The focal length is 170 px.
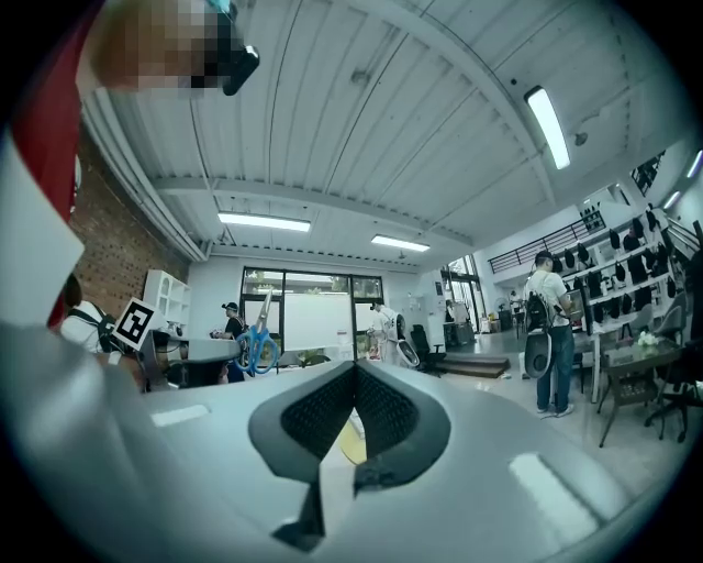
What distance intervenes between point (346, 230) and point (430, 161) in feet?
5.498

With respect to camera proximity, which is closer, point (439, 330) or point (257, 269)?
point (257, 269)

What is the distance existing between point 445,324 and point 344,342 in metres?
2.951

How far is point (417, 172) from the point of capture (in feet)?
5.343

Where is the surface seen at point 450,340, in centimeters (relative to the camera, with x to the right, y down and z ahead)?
(283.3, 176.4, 421.6)

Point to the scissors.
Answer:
(258, 339)

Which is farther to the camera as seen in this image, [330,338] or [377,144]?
[330,338]

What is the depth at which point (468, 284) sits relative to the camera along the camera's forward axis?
524.4cm

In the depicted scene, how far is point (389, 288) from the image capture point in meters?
4.274

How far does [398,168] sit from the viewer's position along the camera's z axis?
160.1cm

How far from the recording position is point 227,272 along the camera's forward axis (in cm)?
304.9

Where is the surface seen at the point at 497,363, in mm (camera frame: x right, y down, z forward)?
(2632, 1536, 2255)

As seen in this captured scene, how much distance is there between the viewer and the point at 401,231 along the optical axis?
288.7 centimetres

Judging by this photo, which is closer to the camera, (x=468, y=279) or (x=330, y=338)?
(x=330, y=338)

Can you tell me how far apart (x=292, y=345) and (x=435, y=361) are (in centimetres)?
299.2

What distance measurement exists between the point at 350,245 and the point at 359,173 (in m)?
1.767

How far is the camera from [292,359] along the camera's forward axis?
9.480 ft

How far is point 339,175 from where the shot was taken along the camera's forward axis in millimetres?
1678
